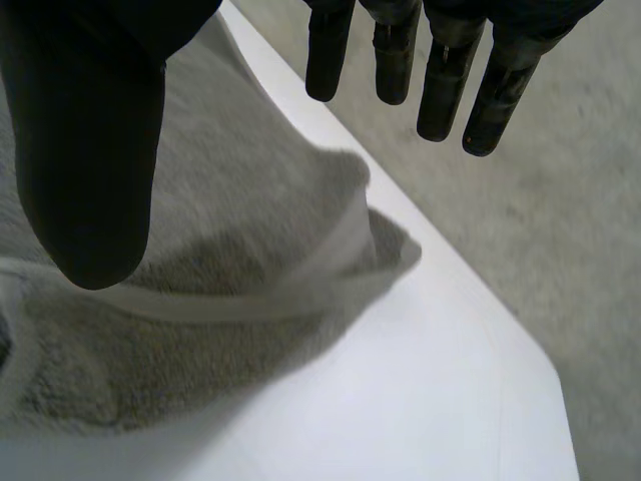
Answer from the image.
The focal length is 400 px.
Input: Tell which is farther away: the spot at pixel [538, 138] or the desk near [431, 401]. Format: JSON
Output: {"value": "spot at pixel [538, 138]"}
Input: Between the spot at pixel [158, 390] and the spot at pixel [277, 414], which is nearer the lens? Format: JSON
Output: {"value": "spot at pixel [158, 390]"}
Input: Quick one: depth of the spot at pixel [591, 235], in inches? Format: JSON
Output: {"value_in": 22.6}
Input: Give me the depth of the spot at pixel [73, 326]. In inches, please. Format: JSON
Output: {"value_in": 6.8}
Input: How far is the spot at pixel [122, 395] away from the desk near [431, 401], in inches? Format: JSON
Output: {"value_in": 9.4}
